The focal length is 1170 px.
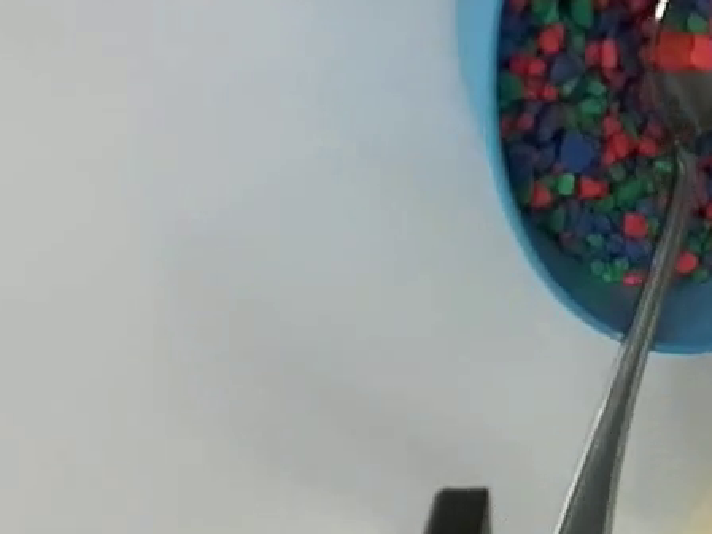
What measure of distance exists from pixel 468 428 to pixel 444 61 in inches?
4.83

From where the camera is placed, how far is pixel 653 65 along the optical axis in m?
0.315

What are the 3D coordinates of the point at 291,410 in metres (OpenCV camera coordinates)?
(-0.018, 0.043, 0.351)

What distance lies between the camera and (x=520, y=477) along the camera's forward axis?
403 millimetres

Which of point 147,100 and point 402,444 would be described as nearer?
point 147,100

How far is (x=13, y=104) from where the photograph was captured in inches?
11.39

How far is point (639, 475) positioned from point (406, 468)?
108 millimetres

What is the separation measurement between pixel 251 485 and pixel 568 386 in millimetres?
115

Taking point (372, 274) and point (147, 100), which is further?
point (372, 274)

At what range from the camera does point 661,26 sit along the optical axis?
1.029ft

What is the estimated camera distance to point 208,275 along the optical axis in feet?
1.066

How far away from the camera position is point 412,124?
1.102 feet

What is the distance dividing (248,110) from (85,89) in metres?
0.040

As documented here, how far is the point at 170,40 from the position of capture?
11.78 inches

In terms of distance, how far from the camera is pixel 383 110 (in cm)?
33.0

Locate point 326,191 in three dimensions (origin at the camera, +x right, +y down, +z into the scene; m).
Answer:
(-0.007, -0.020, 0.331)

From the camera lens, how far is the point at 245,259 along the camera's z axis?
1.076 ft

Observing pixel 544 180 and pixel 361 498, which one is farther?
pixel 361 498

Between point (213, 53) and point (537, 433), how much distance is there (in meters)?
0.174

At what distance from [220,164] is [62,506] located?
10.2 cm

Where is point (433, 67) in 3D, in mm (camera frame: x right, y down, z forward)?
(22, -55, 332)
